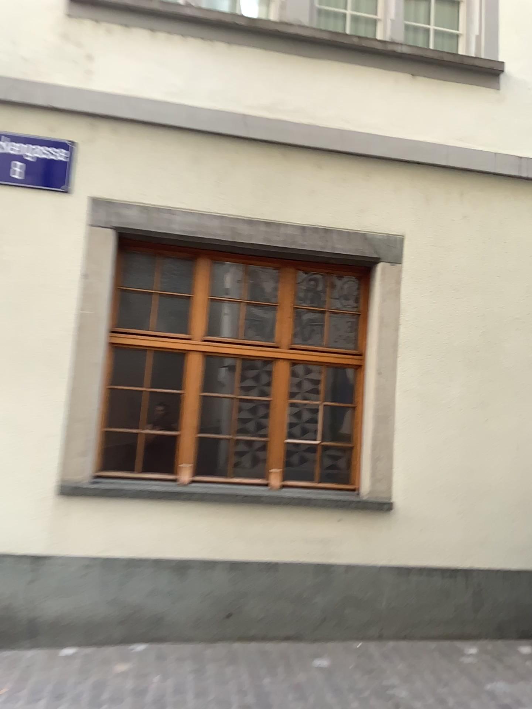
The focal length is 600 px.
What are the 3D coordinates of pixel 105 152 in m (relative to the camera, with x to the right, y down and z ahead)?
(-1.20, -1.49, 4.42)

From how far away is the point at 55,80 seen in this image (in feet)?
14.1

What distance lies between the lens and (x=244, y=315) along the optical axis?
4.73 m

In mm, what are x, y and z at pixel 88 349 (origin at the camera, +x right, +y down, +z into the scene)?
(-1292, -25, 4309)

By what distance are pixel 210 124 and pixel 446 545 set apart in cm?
366

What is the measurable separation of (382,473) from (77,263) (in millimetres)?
2762

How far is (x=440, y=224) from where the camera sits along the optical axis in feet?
16.0

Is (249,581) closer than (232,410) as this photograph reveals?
Yes

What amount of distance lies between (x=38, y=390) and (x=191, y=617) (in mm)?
1906

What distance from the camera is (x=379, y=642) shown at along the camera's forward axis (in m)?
4.25

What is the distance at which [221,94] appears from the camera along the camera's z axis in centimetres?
458

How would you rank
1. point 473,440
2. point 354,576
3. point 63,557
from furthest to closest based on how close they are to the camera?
1. point 473,440
2. point 354,576
3. point 63,557

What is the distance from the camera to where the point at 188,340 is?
182 inches

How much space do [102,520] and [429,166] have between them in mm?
3746

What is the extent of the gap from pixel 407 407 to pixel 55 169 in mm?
3177

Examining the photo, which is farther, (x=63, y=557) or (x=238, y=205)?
(x=238, y=205)

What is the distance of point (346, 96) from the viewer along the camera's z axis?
4.95 metres

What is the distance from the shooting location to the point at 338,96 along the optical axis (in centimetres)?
492

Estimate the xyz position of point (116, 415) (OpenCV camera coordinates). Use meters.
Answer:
(-1.14, 0.48, 4.50)

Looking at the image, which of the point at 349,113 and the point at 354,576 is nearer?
the point at 354,576

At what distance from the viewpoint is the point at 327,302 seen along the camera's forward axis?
491 cm

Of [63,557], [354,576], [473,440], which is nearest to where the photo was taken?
[63,557]

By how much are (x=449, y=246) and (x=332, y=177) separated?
1104 mm
